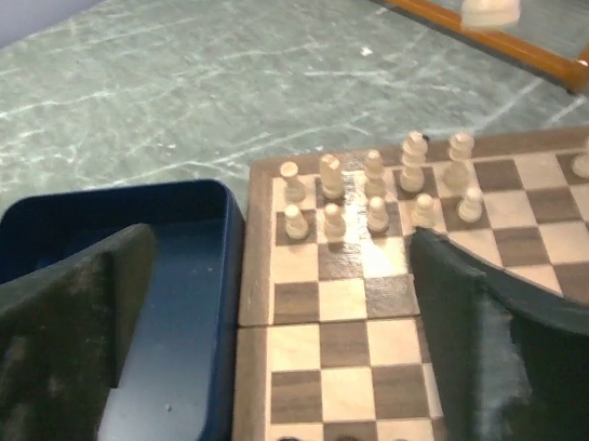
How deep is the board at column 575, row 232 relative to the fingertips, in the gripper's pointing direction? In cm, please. 9.4
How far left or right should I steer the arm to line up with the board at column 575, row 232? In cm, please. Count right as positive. 19.2
